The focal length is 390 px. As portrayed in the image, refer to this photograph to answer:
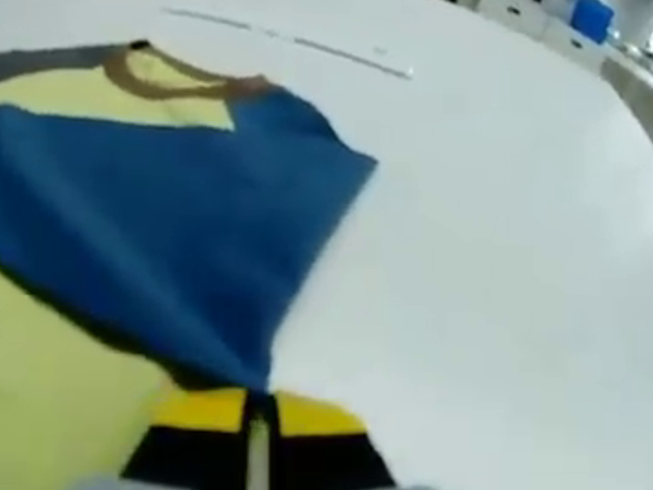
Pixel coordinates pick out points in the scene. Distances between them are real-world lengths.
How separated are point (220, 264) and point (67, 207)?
0.073m

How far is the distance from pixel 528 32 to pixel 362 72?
2063mm

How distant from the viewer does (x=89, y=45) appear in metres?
0.273

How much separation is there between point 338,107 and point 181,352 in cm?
20.4

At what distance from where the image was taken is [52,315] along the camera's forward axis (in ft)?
0.380

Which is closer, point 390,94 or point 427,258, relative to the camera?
point 427,258

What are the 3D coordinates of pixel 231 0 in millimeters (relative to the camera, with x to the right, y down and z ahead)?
(-109, -309, 411)

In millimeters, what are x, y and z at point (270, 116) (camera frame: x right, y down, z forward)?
(-34, -80, 231)

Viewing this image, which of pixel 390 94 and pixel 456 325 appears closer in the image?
pixel 456 325

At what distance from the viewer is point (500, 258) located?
0.611 ft

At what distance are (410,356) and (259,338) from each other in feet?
0.184

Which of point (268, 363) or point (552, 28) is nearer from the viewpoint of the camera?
point (268, 363)

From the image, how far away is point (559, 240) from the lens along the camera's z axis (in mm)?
211

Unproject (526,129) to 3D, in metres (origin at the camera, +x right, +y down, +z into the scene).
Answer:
(0.188, -0.098, 0.313)

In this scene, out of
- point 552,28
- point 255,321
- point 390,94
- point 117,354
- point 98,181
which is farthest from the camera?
point 552,28

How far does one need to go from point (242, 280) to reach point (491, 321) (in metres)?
0.107

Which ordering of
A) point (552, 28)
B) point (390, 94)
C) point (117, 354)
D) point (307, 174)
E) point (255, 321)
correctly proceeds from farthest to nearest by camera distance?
1. point (552, 28)
2. point (390, 94)
3. point (307, 174)
4. point (255, 321)
5. point (117, 354)

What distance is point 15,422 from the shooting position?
8.8 cm

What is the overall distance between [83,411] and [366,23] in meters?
0.491

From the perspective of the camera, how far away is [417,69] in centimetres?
35.0

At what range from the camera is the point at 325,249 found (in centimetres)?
16.6

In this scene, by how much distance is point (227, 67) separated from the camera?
0.914 ft

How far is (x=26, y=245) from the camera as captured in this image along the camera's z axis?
0.127 metres
